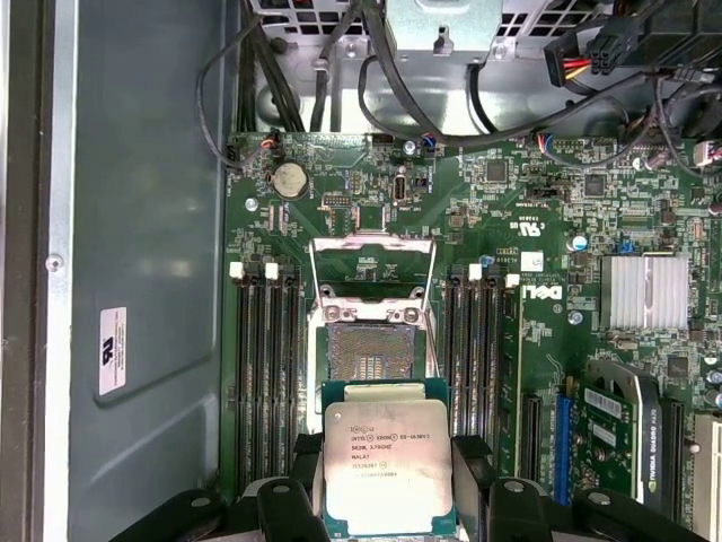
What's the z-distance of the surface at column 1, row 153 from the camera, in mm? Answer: About 137 millimetres
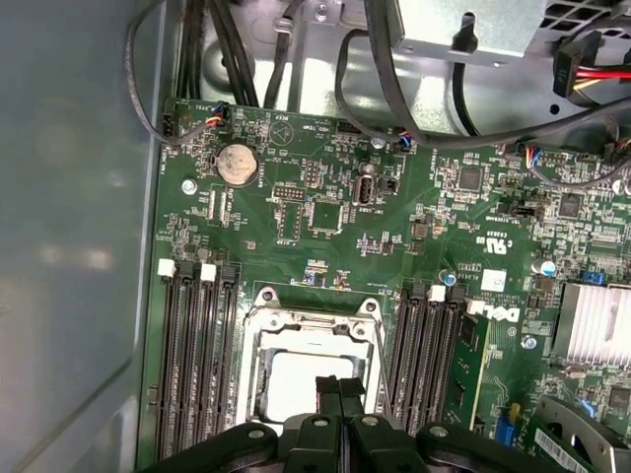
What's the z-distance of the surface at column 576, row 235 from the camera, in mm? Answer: About 214 millimetres
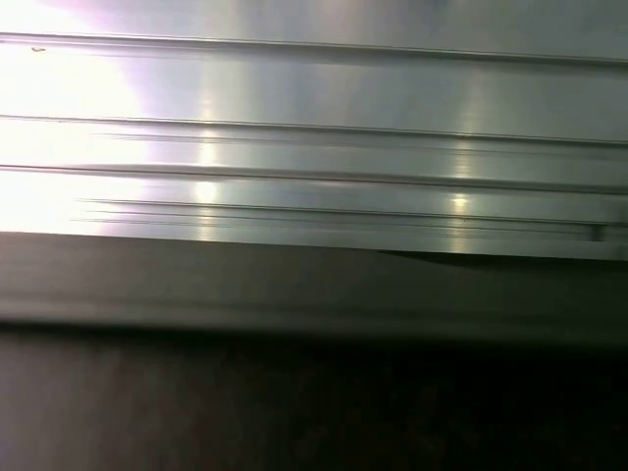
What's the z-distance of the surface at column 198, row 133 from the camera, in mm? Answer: About 204 millimetres
